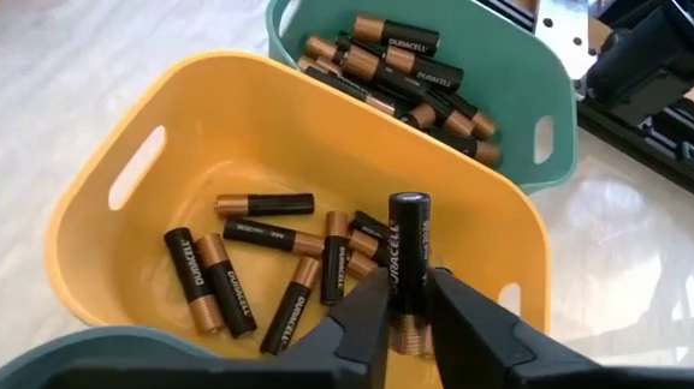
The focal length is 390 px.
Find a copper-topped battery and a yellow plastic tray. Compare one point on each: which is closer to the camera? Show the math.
Copper-topped battery: at (319, 48), depth ≈ 21.5 cm
Yellow plastic tray: at (268, 133), depth ≈ 16.8 cm
Compare the depths: 16.8 < 21.5
Answer: yellow plastic tray
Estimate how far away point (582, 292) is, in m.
0.235
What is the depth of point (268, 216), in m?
0.176
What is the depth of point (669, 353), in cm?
24.1
